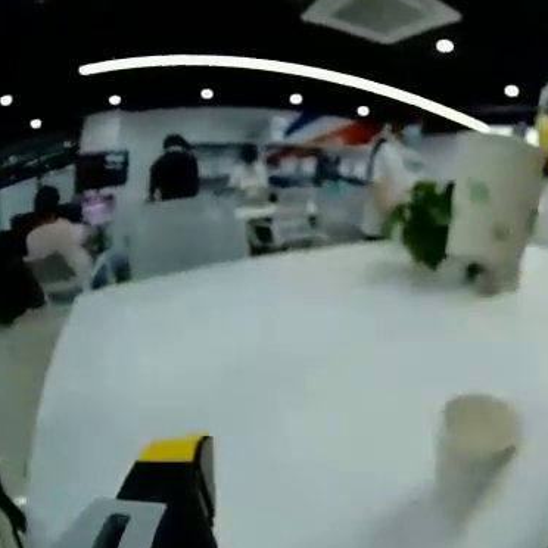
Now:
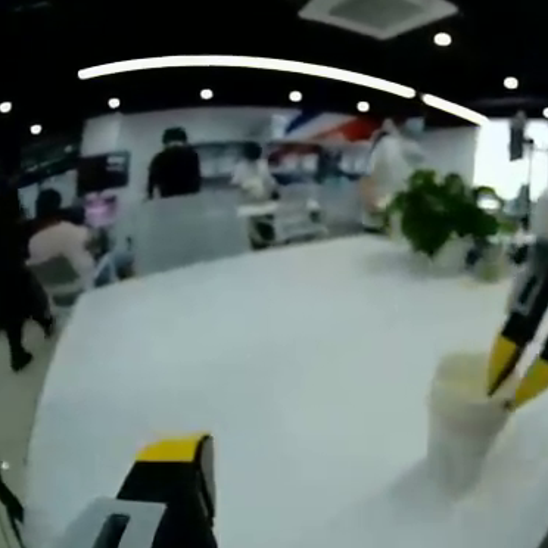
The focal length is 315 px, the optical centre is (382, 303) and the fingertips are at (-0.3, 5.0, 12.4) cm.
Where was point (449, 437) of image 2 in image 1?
[457, 461]
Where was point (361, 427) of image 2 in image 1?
[365, 445]
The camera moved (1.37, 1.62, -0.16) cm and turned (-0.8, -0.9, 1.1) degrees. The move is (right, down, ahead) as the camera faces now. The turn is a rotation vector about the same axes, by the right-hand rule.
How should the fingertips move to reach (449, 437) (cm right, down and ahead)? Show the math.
Match in image 1: (457, 461)
Lens distortion: too large to triangulate
Depth ≈ 23.9 cm
Right of the camera ≈ 5.5 cm
Down from the camera ≈ 11.0 cm
Offset = (right, down, depth) − fingertips = (5.5, 11.0, 23.9) − (-0.3, 5.0, 12.4) = (5.8, 6.0, 11.5) cm
Between the fingers? no
